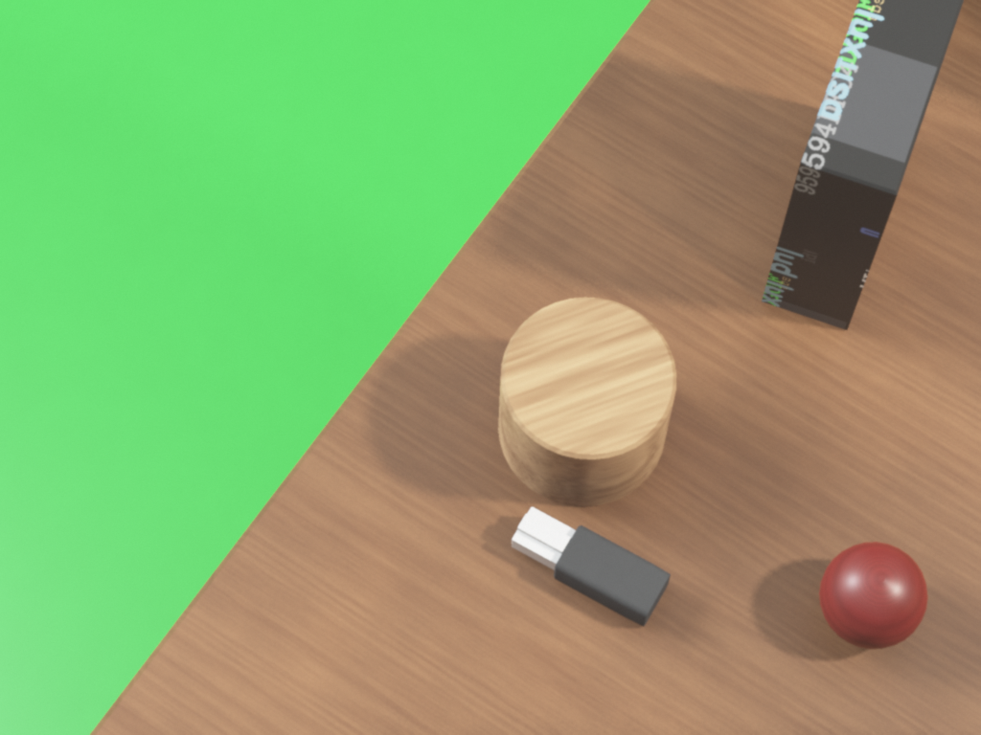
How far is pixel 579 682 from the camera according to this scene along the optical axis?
68.9cm

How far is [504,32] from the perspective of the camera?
184.4 cm

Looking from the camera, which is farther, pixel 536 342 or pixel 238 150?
pixel 238 150

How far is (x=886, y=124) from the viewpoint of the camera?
2.158 feet

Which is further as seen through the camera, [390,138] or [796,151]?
[390,138]

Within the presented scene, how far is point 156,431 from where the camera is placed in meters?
1.71

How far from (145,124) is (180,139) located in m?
0.03

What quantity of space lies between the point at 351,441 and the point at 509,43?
1156mm

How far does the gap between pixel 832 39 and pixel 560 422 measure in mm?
180

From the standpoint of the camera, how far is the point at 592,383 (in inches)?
26.81

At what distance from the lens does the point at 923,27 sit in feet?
2.20

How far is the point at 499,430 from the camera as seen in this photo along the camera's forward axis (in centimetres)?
71.2

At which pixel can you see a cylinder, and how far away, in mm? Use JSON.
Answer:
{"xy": [585, 401], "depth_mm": 679}

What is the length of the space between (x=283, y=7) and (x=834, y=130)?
4.063 ft

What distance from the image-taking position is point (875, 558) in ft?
2.21

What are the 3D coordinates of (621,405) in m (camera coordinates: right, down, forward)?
(0.037, 0.011, 0.678)

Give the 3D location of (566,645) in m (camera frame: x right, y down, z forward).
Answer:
(0.022, 0.080, 0.693)

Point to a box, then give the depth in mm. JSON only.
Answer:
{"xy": [858, 156], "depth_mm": 654}

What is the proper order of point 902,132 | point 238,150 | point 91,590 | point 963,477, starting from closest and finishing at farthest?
point 902,132
point 963,477
point 91,590
point 238,150
